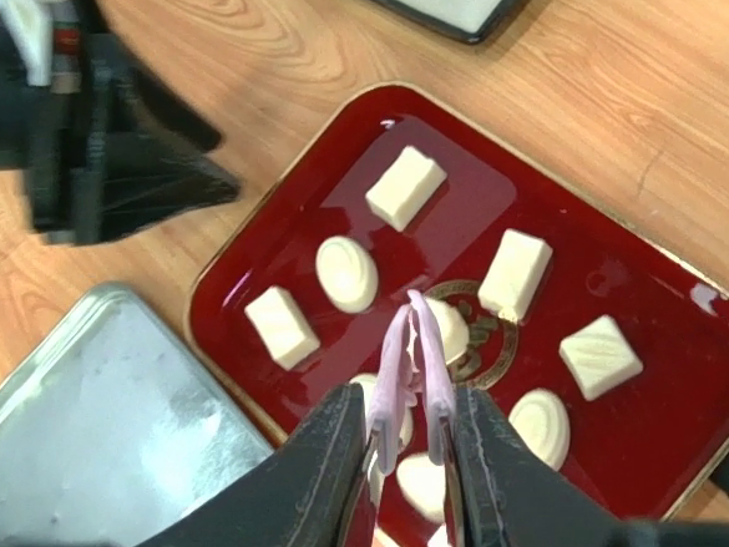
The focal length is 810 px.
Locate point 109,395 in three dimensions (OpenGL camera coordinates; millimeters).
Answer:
(-133, -64, -425)

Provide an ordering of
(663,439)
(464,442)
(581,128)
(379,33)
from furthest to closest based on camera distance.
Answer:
(379,33) → (581,128) → (663,439) → (464,442)

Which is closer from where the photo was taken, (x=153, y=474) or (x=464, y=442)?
(x=464, y=442)

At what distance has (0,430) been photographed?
1.459 ft

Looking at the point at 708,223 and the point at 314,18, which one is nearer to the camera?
the point at 708,223

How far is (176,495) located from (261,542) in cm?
33.3

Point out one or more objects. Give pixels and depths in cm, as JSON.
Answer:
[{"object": "red tray", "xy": [689, 376], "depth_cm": 31.9}]

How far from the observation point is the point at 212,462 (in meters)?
0.390

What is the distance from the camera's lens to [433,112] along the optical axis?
0.397 meters

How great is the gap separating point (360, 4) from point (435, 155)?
111mm

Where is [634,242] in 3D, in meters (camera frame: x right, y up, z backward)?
(0.115, 0.013, -0.336)

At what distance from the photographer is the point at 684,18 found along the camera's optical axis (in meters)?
0.377

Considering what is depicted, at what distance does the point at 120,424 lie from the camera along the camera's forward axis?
41.6 centimetres

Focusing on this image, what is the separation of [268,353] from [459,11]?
194 mm

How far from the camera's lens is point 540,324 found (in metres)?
0.351

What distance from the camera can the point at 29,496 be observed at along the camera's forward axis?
423 millimetres

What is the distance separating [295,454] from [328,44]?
0.374m

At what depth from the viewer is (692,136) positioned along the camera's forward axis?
356 mm
